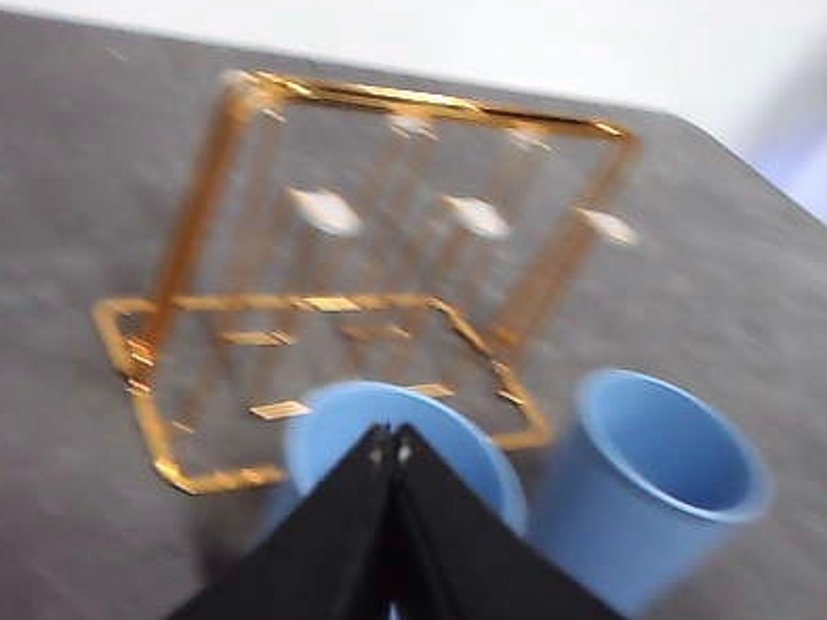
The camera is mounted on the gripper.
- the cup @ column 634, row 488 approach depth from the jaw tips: 0.202 m
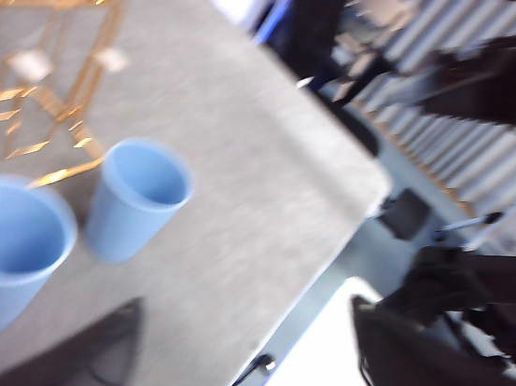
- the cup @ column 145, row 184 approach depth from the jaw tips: 0.300 m
